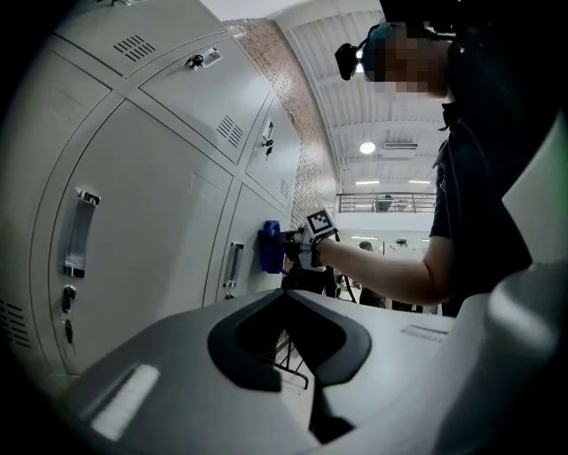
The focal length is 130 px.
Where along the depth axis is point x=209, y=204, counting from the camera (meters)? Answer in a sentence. The distance from the camera to point x=209, y=204 is 0.24 metres.
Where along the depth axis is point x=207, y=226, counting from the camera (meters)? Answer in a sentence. The distance from the camera to point x=207, y=226 is 0.24 metres.
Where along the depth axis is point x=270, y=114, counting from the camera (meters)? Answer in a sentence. The distance from the camera to point x=270, y=114 is 0.42 metres.
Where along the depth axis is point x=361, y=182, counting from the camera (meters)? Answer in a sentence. The distance from the camera to point x=361, y=182 is 5.12 metres.
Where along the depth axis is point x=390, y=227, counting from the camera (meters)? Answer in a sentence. The distance from the camera to point x=390, y=227 is 4.06 metres.
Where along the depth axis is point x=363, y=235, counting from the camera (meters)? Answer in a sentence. The distance from the camera to point x=363, y=235 is 4.70 metres.
